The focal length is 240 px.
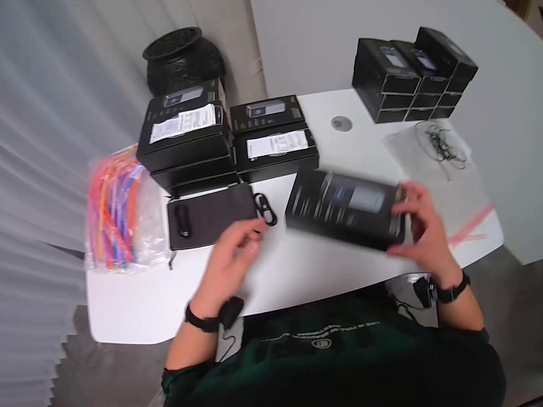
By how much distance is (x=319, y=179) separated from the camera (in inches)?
14.06

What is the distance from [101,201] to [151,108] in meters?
0.269

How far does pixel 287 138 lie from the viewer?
1.694 ft

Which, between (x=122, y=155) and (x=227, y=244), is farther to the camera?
(x=122, y=155)

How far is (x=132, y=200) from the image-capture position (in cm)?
53.7

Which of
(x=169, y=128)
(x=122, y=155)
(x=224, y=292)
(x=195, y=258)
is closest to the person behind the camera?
(x=224, y=292)

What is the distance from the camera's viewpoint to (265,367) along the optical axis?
0.245 meters

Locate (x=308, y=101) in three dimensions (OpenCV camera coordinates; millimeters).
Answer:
(111, -303, 648)

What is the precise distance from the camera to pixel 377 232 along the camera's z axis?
0.312 m

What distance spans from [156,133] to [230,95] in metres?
1.037

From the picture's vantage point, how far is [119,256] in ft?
1.587

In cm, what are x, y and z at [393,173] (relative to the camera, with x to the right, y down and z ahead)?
(30.0, -7.6, 52.2)

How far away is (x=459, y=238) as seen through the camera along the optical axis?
436 millimetres

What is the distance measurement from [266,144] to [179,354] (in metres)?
0.471

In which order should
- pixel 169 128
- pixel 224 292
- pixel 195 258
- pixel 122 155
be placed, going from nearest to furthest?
pixel 224 292 → pixel 169 128 → pixel 195 258 → pixel 122 155

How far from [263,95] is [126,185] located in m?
1.243

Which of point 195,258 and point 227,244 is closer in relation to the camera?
point 227,244

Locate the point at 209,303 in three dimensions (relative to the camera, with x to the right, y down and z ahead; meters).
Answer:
(-0.096, 0.155, 0.333)

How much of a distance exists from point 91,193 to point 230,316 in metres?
0.488

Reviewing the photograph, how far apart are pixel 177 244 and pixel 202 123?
0.261 metres

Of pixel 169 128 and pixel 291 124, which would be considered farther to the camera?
pixel 291 124

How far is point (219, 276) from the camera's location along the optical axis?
33.0 centimetres

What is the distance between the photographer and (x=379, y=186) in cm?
34.4
